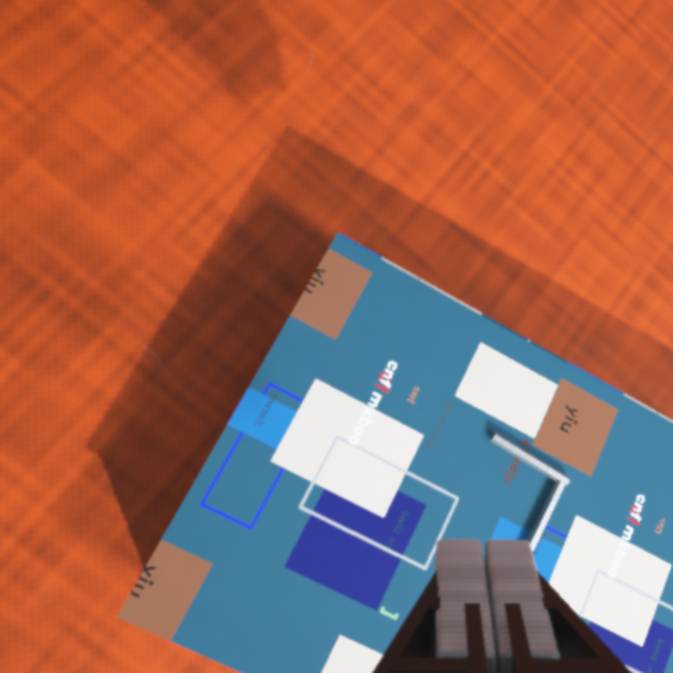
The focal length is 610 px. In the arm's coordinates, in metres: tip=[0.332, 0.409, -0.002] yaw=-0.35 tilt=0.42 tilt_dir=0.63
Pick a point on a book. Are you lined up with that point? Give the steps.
Book: pixel (421, 467)
Spot straight below the gripper: (417, 505)
Error right in the picture ≈ 0.001 m
Error up in the picture ≈ 0.011 m
Picture right, in the arm's axes = (cos(yaw), sin(yaw)) = (cos(-0.35), sin(-0.35)) = (0.939, -0.343)
Picture up, in the arm's axes = (-sin(yaw), cos(yaw)) = (0.343, 0.939)
Move = error right × picture right + error up × picture up = 0.001 × (0.939, -0.343) + 0.011 × (0.343, 0.939) = (0.005, 0.010) m
New position = tip + move = (0.332, 0.409) + (0.005, 0.010) = (0.337, 0.419) m
Distance to move = √(0.005² + 0.010²) = 0.011 m
Lined up (within 0.02 m)? 0.011 < 0.02, so yes
